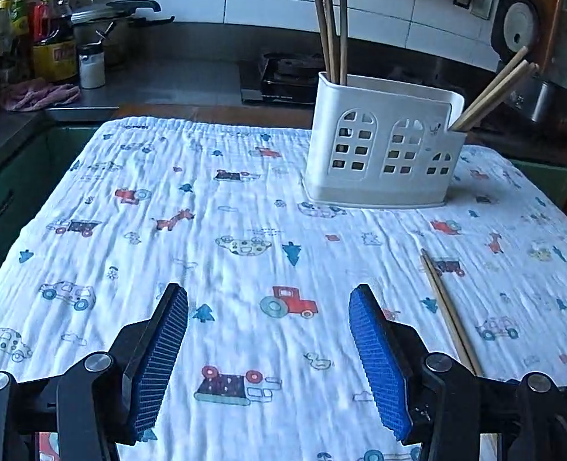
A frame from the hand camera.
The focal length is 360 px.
Prompt: How much farther off is pixel (350, 83) than pixel (335, 375)?
a) 146 millimetres
b) 46 millimetres
c) 26 millimetres
d) 82 millimetres
Response: a)

Prompt: Figure out whether pixel (535, 287) or pixel (419, 174) is nearer the camera.
a) pixel (419, 174)
b) pixel (535, 287)
Response: b)

Prompt: Looking at this photo, what's the depth of pixel (314, 296)?
a) 209 millimetres
b) 301 millimetres
c) 434 millimetres
d) 145 millimetres
Response: b)

Prompt: distance camera pixel (294, 354)
a) 93 millimetres
b) 418 millimetres
c) 154 millimetres
d) 254 millimetres
Response: d)

Prompt: Estimate the camera's range to pixel (203, 123).
a) 1056 millimetres
b) 580 millimetres
Response: b)

